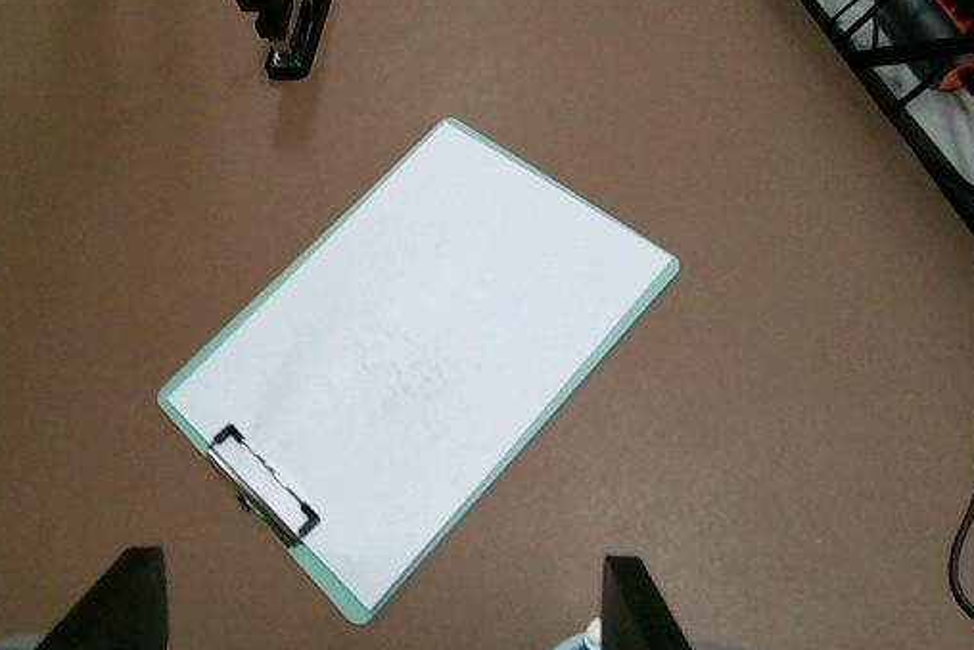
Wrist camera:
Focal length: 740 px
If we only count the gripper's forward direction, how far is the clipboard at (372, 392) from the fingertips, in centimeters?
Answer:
approx. 32.9 cm
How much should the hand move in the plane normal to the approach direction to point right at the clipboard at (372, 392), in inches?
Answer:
left: 1.2 in; down: 1.6 in
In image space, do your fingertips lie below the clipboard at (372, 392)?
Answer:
yes
